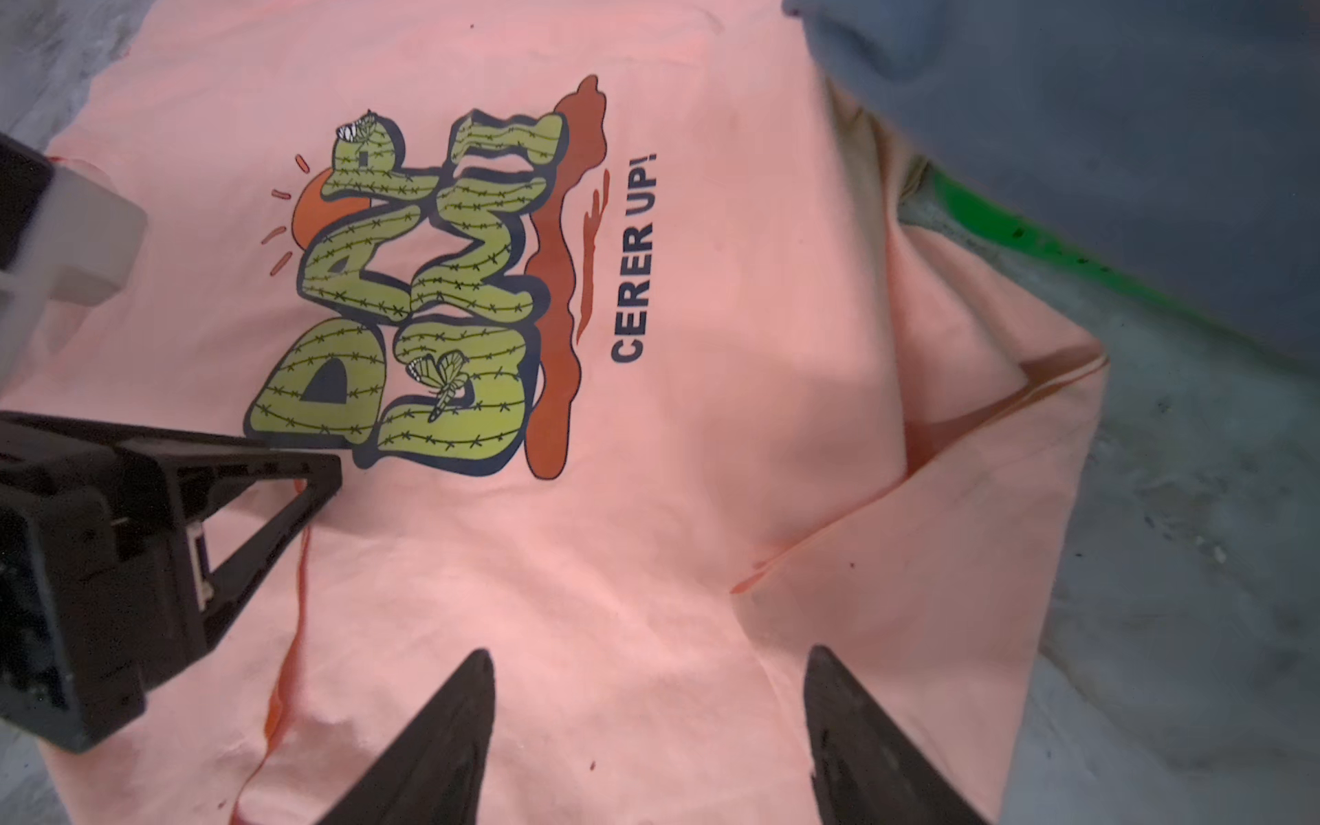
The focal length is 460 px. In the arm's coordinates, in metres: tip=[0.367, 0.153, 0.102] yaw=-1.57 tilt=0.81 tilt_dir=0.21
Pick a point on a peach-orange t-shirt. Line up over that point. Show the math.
Peach-orange t-shirt: pixel (529, 259)
Going straight down, the gripper lands at: (693, 625)
Error right in the image ≈ -0.075 m
Error up in the image ≈ 0.155 m
Image right, in the arm's axes = (cos(yaw), sin(yaw)) = (cos(-1.57), sin(-1.57)) = (0.001, -1.000)
Image up, in the arm's axes = (-sin(yaw), cos(yaw)) = (1.000, 0.001)
Move = error right × image right + error up × image up = -0.075 × (0.001, -1.000) + 0.155 × (1.000, 0.001) = (0.155, 0.075) m
Goal = tip + move = (0.367, 0.153) + (0.155, 0.075) = (0.522, 0.228) m
Distance to move = √(0.155² + 0.075²) = 0.172 m
Lined up before the move (within 0.02 m)? 0.172 ≥ 0.02, so no
